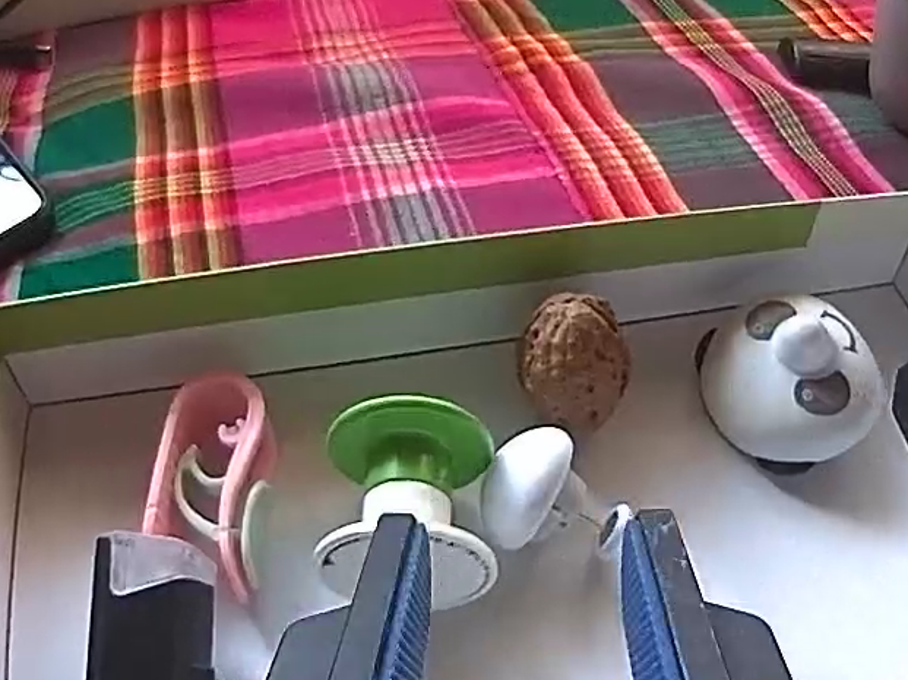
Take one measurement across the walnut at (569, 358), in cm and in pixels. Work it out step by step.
Physical size: about 2.5 cm
Edges: (522, 335), (625, 386)
Size in pixels = sqrt((625 - 522)^2 + (386 - 335)^2) = 115 px
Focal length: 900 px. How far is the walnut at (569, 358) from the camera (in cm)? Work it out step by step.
Depth = focal length * physical size / size in pixels = 900 * 2.5 / 115 = 19.6 cm
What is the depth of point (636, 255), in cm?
21.2
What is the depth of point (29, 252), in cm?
23.5
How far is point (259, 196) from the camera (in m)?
0.253
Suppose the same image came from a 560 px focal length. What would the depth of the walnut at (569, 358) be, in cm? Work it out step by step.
Depth = focal length * physical size / size in pixels = 560 * 2.5 / 115 = 12.2 cm
